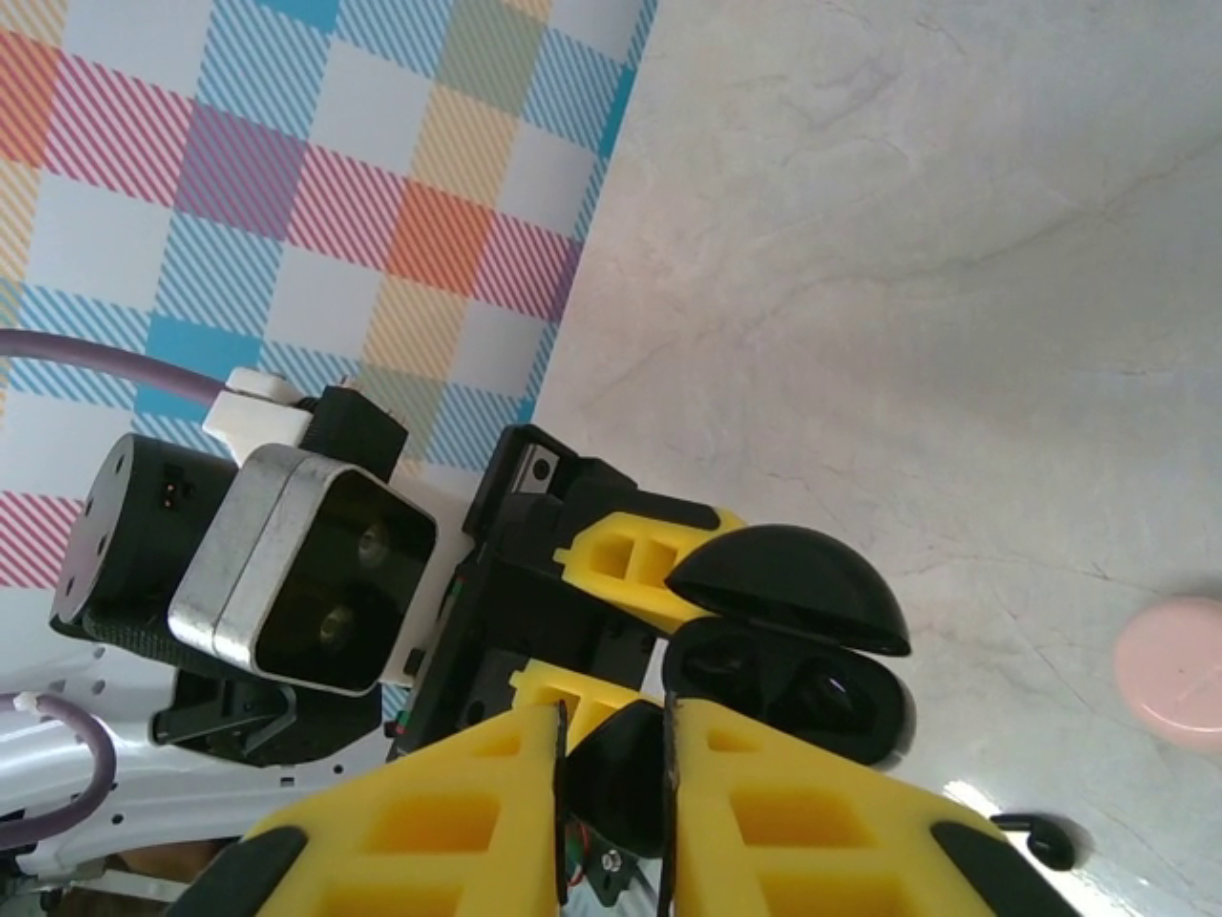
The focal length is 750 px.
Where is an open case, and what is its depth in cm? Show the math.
Location: (793, 688)
Opposite edges: (666, 584), (881, 663)
Apparent size = sqrt((881 - 666)^2 + (663 - 584)^2) = 229 px
Real size: about 4.3 cm
Depth = focal length * real size / apparent size = 750 * 4.3 / 229 = 14.1 cm
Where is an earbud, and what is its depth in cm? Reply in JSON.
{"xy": [615, 774], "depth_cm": 8.7}
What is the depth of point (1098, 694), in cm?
28.2
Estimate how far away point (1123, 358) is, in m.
0.29
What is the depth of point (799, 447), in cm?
43.4
